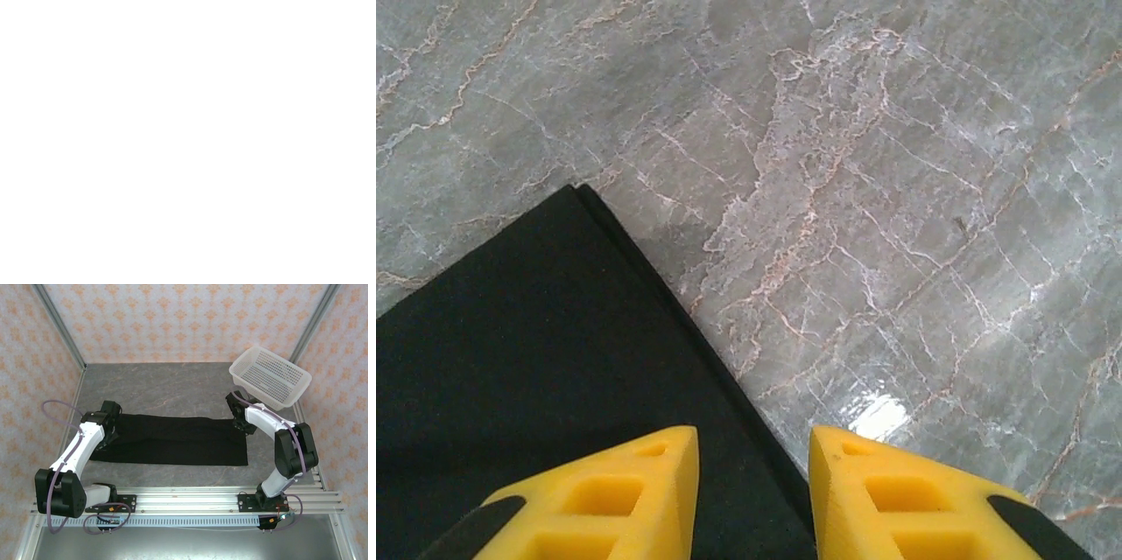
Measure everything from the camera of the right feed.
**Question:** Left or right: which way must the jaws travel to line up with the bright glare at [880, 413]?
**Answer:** Right.

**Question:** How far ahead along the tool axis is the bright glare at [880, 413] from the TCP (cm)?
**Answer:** 5.1 centimeters.

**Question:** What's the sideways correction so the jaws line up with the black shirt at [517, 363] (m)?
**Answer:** 0.070 meters to the left.

